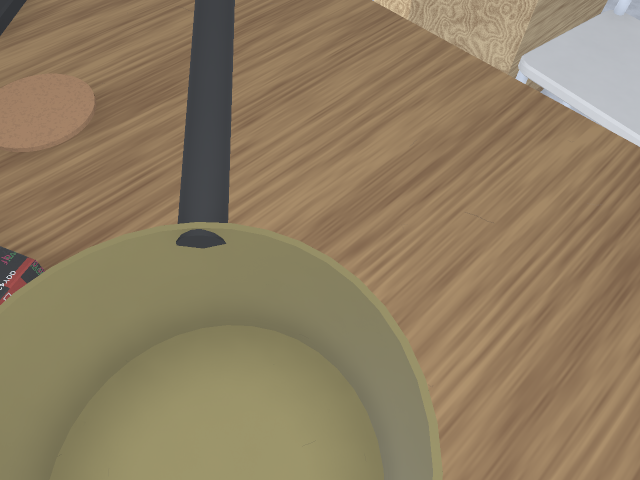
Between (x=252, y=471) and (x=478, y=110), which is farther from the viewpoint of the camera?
(x=478, y=110)

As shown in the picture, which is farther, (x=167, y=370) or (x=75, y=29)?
(x=75, y=29)

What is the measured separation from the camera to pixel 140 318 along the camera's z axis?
0.777ft

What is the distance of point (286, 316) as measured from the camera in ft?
0.813

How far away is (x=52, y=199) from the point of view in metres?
0.324

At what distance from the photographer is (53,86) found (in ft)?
1.261

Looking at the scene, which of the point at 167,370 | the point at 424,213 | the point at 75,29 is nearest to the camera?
the point at 167,370

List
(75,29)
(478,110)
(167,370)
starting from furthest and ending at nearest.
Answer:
(75,29) > (478,110) > (167,370)

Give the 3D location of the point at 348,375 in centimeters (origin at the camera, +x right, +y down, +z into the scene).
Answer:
(1.5, 7.1, 24.7)

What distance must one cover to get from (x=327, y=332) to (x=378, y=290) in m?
0.066

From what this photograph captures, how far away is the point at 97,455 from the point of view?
230mm

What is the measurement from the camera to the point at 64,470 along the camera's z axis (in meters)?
0.226

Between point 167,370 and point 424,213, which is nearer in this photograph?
point 167,370

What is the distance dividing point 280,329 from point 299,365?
0.073 feet

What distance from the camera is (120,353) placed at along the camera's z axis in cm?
24.6

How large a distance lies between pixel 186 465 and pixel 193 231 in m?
0.117

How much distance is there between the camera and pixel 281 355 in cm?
26.0

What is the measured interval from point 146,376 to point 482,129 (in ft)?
0.977

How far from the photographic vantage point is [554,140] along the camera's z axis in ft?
1.206

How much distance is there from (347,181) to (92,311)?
19.1 centimetres

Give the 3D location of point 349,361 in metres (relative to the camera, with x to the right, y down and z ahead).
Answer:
(0.015, 0.060, 0.234)

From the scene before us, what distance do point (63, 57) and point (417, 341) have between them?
38.2 centimetres

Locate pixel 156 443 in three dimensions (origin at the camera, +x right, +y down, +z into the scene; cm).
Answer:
(-8.1, 10.0, 23.3)
